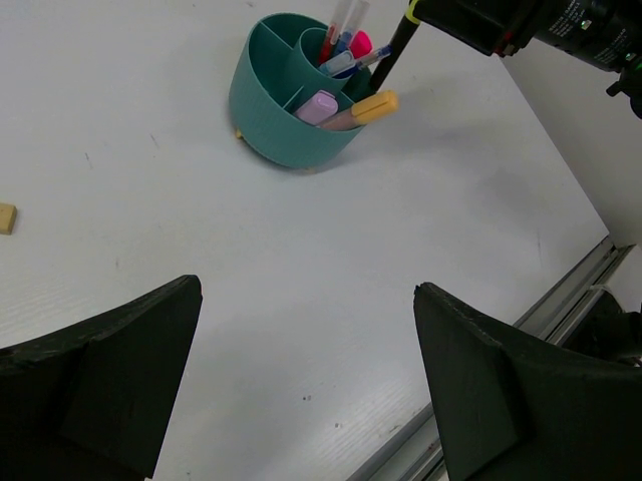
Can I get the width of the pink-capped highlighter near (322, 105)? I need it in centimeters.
Roughly 2.2 cm.
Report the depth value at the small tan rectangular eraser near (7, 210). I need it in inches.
The camera is 12.1 in from the small tan rectangular eraser near (7, 210).
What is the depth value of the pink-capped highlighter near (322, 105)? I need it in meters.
Roughly 0.332 m from the viewpoint.
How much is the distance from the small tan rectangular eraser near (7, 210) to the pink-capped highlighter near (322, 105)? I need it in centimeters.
I get 26.6 cm.
